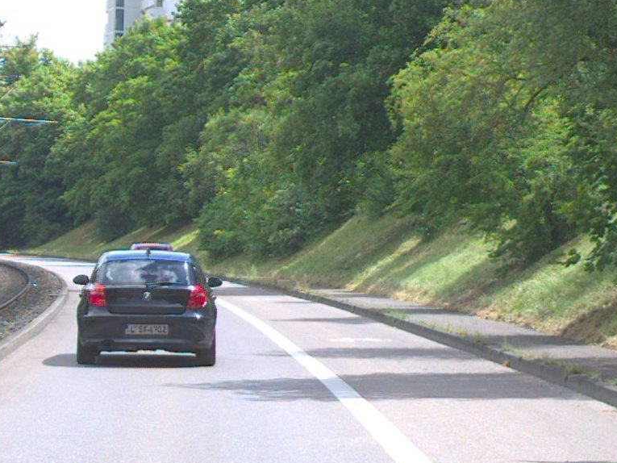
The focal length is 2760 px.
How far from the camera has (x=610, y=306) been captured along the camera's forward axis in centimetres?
4269

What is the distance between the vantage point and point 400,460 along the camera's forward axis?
1969 cm

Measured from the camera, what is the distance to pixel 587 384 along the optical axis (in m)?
29.4

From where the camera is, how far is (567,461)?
1955 cm

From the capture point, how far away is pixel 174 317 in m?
32.8
